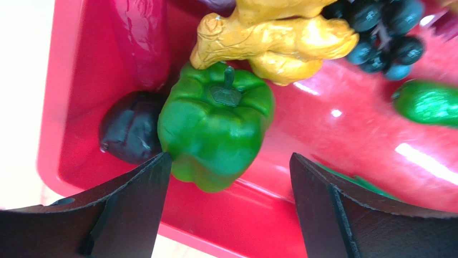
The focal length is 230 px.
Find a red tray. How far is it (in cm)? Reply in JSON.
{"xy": [333, 134], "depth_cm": 19.8}
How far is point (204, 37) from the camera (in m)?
0.123
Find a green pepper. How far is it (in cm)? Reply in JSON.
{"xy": [215, 129], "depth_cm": 12.7}
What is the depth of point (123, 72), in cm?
15.7
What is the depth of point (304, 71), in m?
0.146
